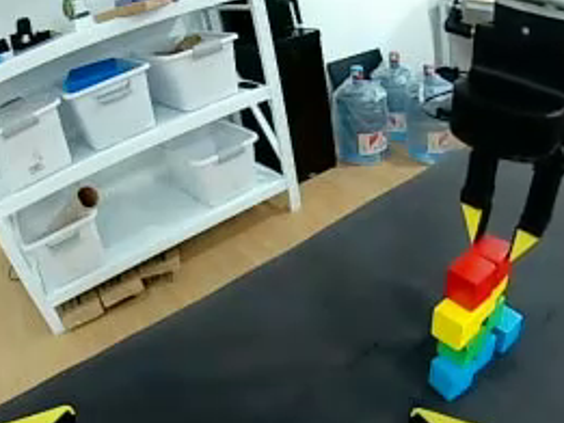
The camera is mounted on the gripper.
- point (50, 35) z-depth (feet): 4.5
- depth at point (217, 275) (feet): 5.5
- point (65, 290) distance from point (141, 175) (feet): 2.2
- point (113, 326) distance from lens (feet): 4.9
